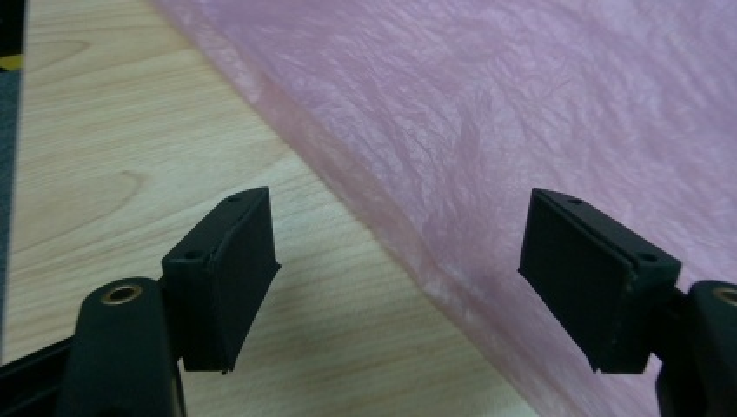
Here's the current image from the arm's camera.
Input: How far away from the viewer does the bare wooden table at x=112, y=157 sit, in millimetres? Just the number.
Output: 128
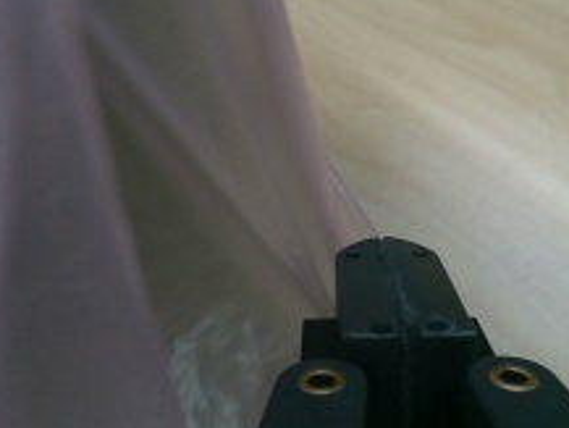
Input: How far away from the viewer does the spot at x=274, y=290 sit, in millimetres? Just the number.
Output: 238
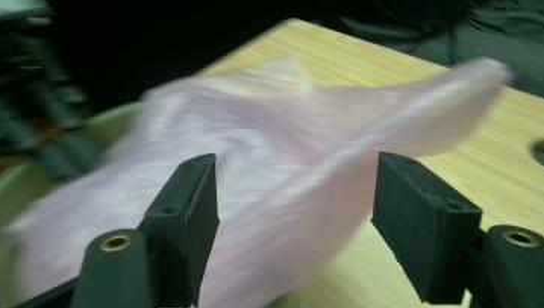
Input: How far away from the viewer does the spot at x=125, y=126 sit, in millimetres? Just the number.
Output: 258
